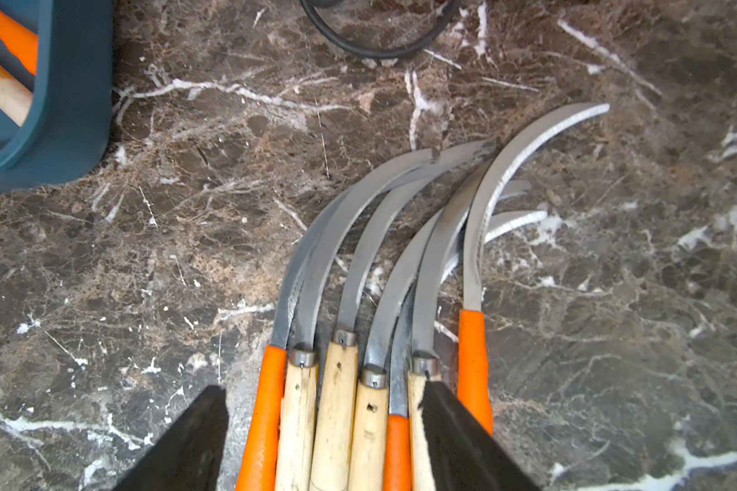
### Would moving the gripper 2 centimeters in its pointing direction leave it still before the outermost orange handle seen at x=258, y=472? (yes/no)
yes

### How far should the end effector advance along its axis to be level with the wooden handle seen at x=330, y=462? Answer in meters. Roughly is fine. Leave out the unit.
0.04

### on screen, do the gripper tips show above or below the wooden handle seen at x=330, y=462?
above

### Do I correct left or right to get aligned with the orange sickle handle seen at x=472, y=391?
right

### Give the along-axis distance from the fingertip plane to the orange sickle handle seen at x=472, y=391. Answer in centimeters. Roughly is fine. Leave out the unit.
7

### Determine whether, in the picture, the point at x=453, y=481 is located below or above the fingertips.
below

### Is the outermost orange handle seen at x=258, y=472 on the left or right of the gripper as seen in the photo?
left

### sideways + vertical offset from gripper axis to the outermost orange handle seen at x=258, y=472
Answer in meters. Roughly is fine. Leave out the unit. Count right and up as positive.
-0.04, -0.13

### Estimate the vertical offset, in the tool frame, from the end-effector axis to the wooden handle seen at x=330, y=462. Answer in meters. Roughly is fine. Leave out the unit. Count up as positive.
-0.11

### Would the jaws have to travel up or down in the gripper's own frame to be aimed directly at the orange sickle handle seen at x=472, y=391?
down

